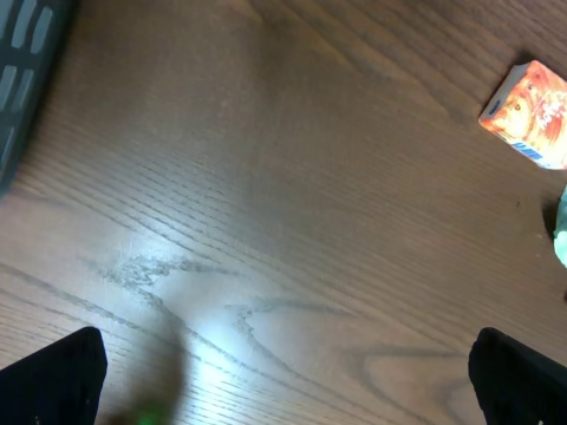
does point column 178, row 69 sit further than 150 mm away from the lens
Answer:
yes
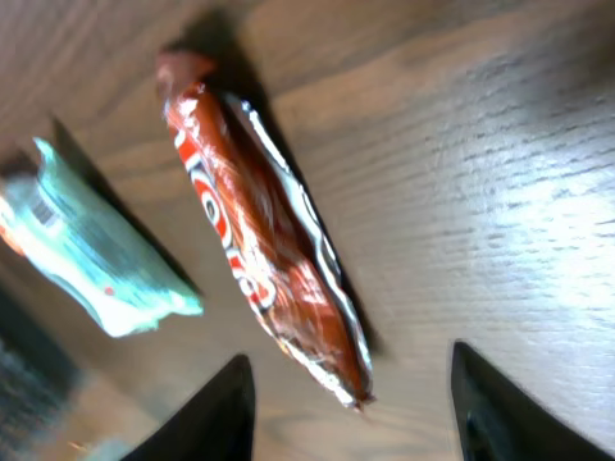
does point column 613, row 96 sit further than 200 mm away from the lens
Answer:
no
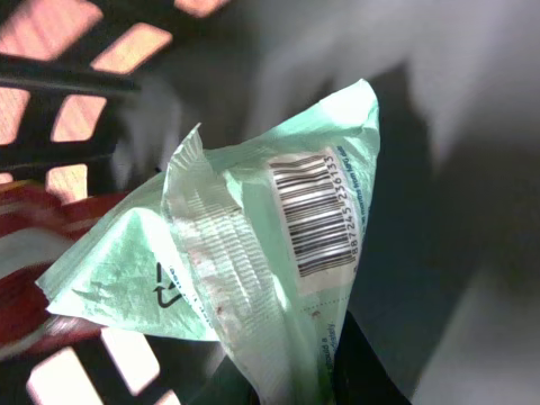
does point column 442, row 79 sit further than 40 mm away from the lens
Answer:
yes
